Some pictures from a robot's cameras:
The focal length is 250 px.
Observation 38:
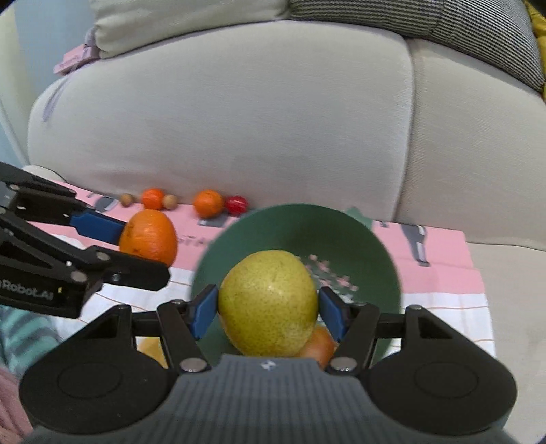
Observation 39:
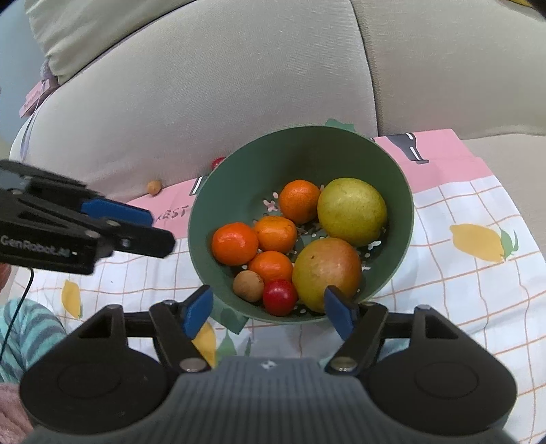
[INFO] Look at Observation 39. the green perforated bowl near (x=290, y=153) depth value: 27.1 cm
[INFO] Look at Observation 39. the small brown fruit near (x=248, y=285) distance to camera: 20.4 cm
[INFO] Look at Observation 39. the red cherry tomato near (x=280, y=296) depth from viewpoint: 19.5 cm
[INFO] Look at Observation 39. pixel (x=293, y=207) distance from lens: 25.2 cm
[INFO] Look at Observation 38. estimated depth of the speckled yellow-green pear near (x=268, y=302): 11.6 cm
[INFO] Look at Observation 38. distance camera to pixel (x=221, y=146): 36.6 cm
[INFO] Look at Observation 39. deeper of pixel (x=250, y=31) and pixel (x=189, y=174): pixel (x=189, y=174)
